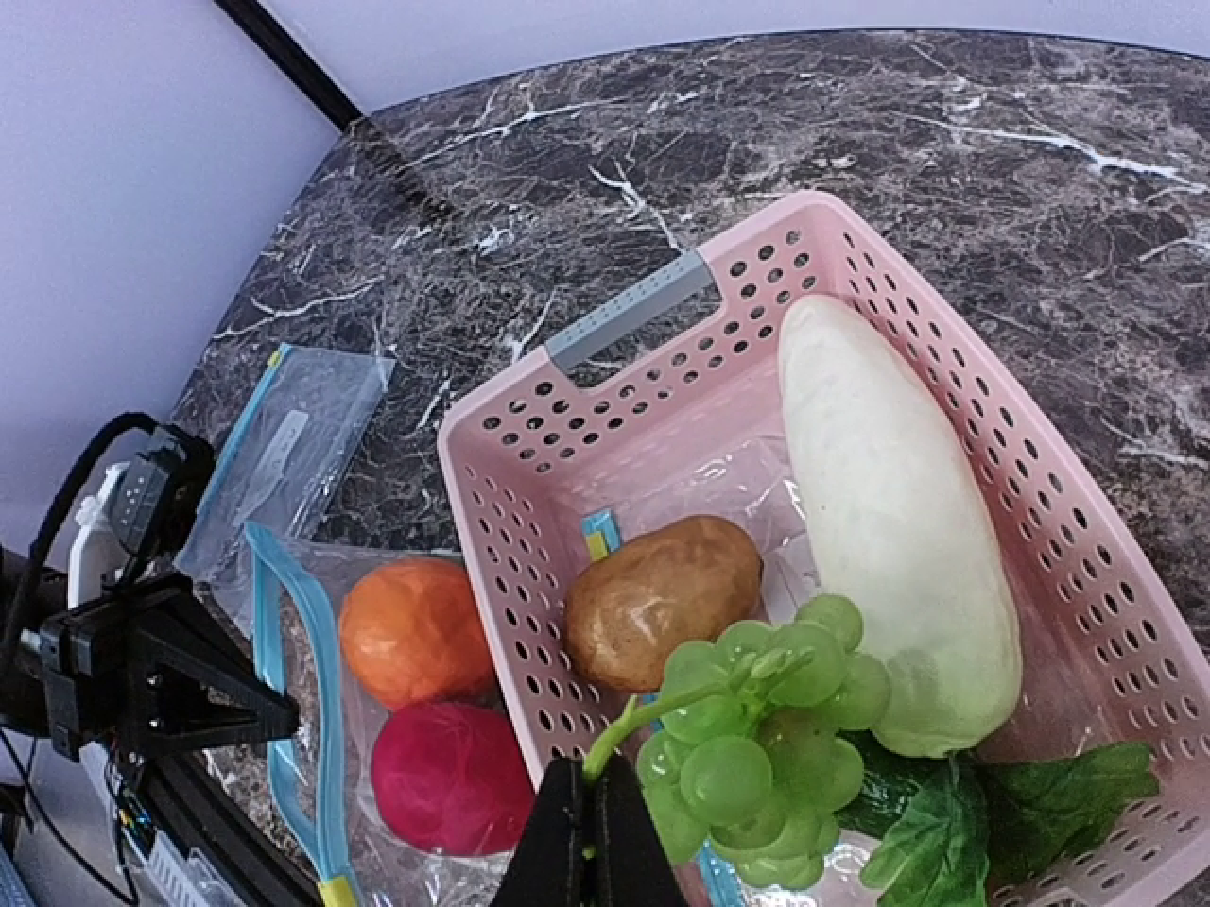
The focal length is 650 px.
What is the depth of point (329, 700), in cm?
19.7
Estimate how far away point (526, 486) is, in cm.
33.3
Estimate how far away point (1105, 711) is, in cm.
18.6
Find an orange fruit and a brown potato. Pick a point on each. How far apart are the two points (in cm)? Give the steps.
Orange fruit: at (413, 643), depth ≈ 26.1 cm
Brown potato: at (677, 584), depth ≈ 23.8 cm
Offset in the image plane ≈ 11.2 cm
Depth offset = 26.1 − 23.8 = 2.3 cm
Distance = √(offset in the image plane² + depth offset²) = √(11.2² + 2.3²) = 11.4 cm
